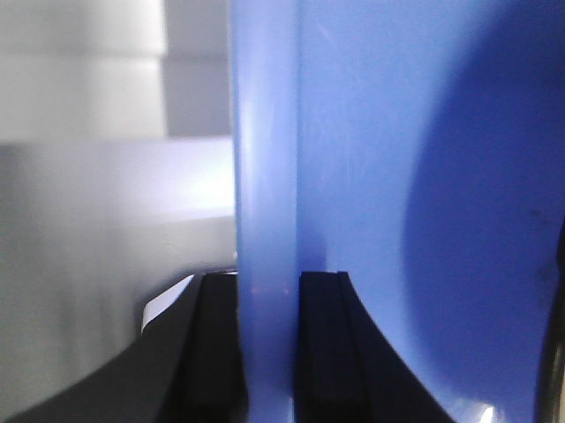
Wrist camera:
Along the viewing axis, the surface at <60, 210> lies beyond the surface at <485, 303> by 28 inches.
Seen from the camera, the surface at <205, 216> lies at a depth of 37 inches.
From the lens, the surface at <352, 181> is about 5 inches away.
